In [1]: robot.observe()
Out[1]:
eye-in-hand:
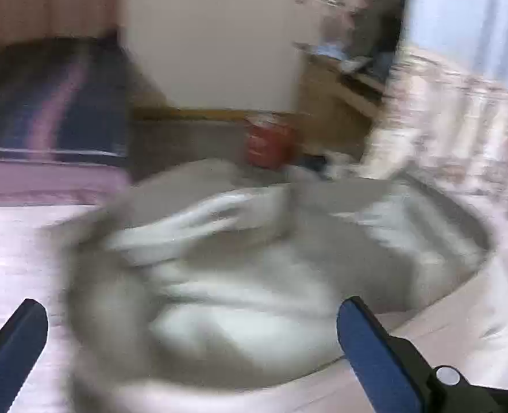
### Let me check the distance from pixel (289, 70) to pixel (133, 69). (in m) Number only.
1.19

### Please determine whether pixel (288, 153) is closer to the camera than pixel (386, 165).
no

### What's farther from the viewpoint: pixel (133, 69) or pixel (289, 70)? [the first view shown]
pixel (289, 70)

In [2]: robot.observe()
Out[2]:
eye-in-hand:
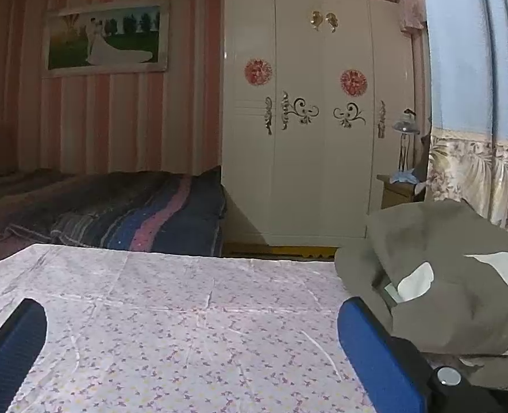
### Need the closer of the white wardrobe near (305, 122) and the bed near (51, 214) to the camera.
bed

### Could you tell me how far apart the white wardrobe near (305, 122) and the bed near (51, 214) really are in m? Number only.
1.94

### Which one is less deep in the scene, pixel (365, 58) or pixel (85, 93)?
pixel (365, 58)

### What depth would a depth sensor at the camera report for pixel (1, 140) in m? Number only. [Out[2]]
2.84

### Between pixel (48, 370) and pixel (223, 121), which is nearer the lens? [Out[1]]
pixel (48, 370)

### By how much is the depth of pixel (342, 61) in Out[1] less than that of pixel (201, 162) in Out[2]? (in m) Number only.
1.62

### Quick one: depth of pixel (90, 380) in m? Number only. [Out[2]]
0.25

